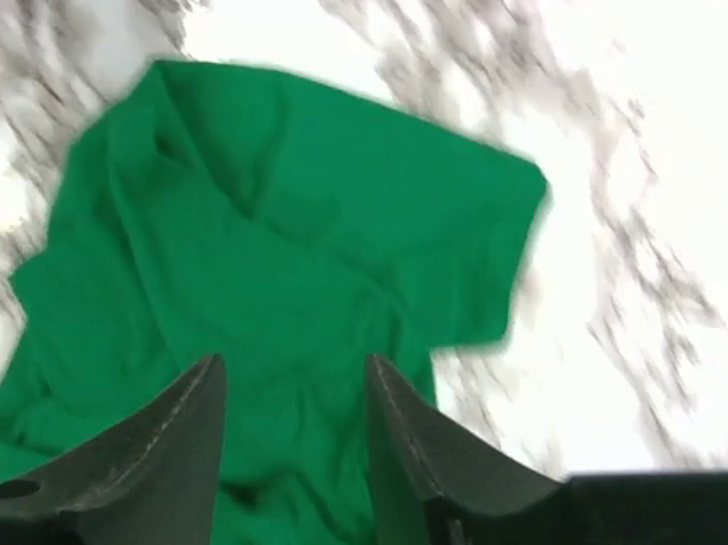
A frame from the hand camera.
Out of the point at (21, 94) and the point at (617, 224), which is closer in? Format: JSON
Answer: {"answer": "point at (21, 94)"}
Guess how far the point at (706, 206) is from the lens. In cm, please. Format: JSON
Answer: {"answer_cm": 40.5}
Report the depth value at the point at (71, 423). In cm, please. Format: JSON
Answer: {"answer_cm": 31.6}
What's the length of the vector from the point at (617, 224) to the point at (706, 206)? In cm, please. Format: JSON
Answer: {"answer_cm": 6.0}
Along the viewing direction, how far away is the point at (595, 386)? In cm, please. Format: JSON
Answer: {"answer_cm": 40.2}
In the actual world, the point at (232, 32) is how far from the point at (71, 423)? In cm, please. Format: JSON
Answer: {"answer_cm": 22.5}
Work out how far the point at (232, 32) is from the camera's viewpoint. In cm, please. Format: JSON
Answer: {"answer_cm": 34.1}
Along the viewing direction, how far away is the point at (61, 185)? In cm, please. Format: JSON
Answer: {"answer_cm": 30.9}
